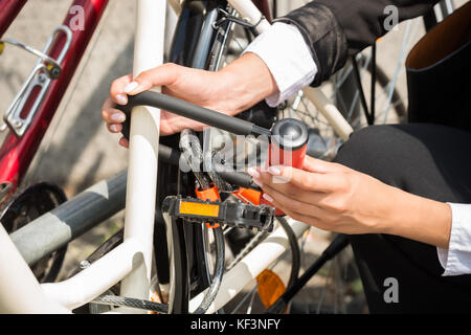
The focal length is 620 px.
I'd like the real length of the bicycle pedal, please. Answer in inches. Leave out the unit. 4.6
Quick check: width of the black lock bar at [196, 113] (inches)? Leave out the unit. 0.6
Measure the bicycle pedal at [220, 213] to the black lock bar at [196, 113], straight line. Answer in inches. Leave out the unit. 4.2
